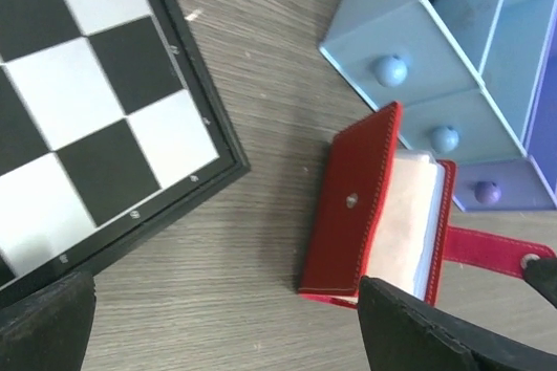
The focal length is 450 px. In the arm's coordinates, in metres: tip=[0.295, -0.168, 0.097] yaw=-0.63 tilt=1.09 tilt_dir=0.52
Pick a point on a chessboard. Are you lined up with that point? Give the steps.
Chessboard: pixel (12, 136)
Spot straight below the gripper: (119, 278)
Offset right in the image ≈ -0.054 m
Offset up in the image ≈ 0.054 m
Image right, in the arm's axes = (cos(yaw), sin(yaw)) = (cos(-0.63), sin(-0.63)) = (0.808, -0.589)
Image up, in the arm's axes = (-sin(yaw), cos(yaw)) = (0.589, 0.808)
Move = offset right × image right + offset up × image up = -0.054 × (0.808, -0.589) + 0.054 × (0.589, 0.808) = (-0.012, 0.075) m
Goal = tip + move = (0.295, -0.168) + (-0.012, 0.075) = (0.283, -0.093) m
Distance to move = √((-0.012)² + 0.075²) = 0.076 m
Lined up (within 0.02 m)? 0.076 ≥ 0.02, so no
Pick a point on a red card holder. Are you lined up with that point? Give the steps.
Red card holder: pixel (364, 144)
Spot straight below the gripper: (119, 278)
Offset right in the image ≈ 0.122 m
Offset up in the image ≈ 0.073 m
Image right, in the arm's axes = (cos(yaw), sin(yaw)) = (cos(-0.63), sin(-0.63)) = (0.808, -0.589)
Image up, in the arm's axes = (-sin(yaw), cos(yaw)) = (0.589, 0.808)
Move = offset right × image right + offset up × image up = 0.122 × (0.808, -0.589) + 0.073 × (0.589, 0.808) = (0.142, -0.013) m
Goal = tip + move = (0.295, -0.168) + (0.142, -0.013) = (0.437, -0.181) m
Distance to move = √(0.142² + (-0.013)²) = 0.143 m
Lined up (within 0.02 m)? 0.143 ≥ 0.02, so no
